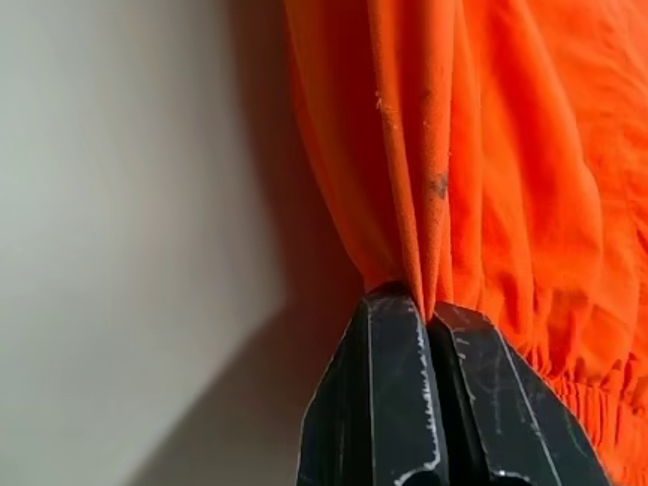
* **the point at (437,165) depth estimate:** 84 millimetres.
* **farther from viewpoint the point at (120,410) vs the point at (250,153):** The point at (250,153).
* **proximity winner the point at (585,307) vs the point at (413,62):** The point at (413,62).
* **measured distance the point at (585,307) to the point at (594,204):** 26 millimetres.
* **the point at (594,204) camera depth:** 136 millimetres.
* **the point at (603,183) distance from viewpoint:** 156 millimetres.
